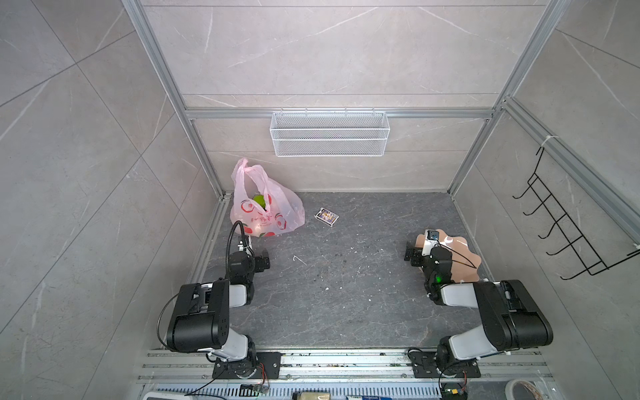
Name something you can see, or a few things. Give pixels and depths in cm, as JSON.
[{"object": "aluminium base rail", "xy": [275, 370], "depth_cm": 73.9}]
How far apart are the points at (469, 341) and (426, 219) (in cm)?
62.3
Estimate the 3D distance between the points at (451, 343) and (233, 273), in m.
0.639
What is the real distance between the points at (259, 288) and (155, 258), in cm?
35.5
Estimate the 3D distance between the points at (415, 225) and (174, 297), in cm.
95.2
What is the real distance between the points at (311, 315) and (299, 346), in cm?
10.3
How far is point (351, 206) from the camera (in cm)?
117.8
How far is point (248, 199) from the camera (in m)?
0.926
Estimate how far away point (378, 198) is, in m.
1.210
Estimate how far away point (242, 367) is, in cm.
68.6
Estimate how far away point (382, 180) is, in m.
1.210
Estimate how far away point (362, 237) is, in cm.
106.6
